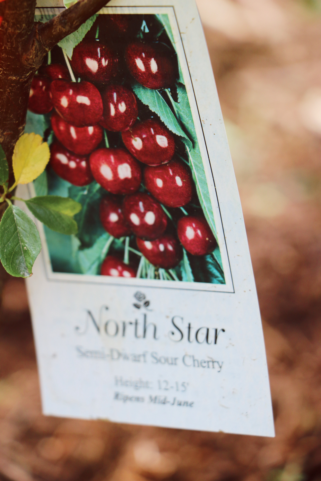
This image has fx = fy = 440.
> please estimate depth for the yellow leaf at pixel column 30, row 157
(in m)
~0.130 meters
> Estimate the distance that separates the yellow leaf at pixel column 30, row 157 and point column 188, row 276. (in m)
~0.063 meters
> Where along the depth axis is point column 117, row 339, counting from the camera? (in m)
~0.165 meters
